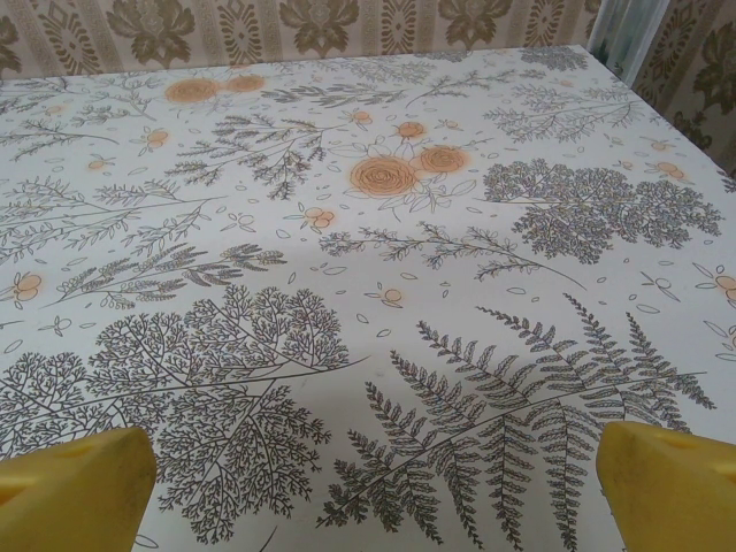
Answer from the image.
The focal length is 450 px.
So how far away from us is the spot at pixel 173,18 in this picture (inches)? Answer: 14.8in
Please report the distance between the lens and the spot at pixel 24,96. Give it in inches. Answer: 13.3in
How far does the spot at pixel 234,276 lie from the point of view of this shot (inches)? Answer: 8.6in
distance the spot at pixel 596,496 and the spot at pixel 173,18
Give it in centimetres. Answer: 44.3cm
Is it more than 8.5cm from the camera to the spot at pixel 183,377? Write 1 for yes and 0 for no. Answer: 1
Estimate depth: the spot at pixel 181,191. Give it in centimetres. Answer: 26.3cm
